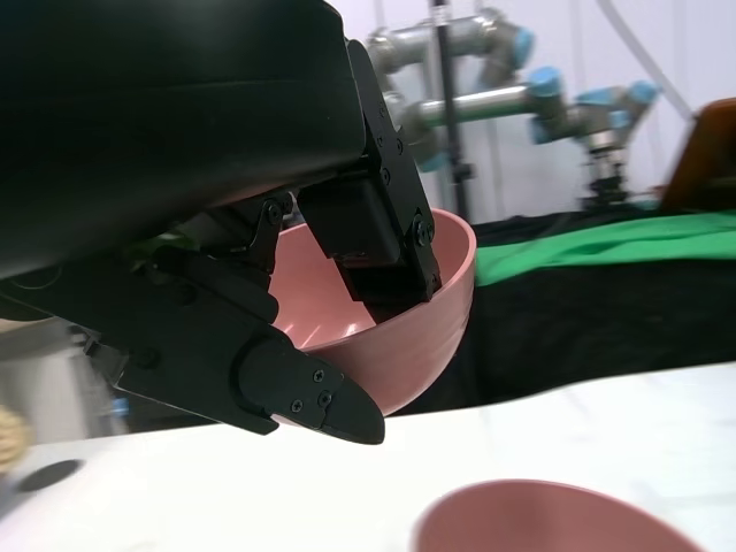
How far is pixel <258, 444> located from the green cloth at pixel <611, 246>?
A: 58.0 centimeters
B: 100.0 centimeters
A
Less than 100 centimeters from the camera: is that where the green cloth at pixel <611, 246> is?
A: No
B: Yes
B
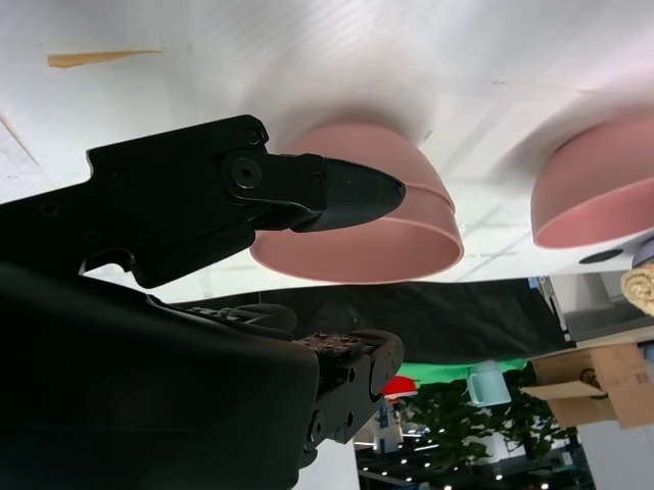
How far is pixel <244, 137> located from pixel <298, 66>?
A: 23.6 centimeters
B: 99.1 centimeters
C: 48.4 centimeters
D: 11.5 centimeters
D
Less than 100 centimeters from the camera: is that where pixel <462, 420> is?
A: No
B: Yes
A
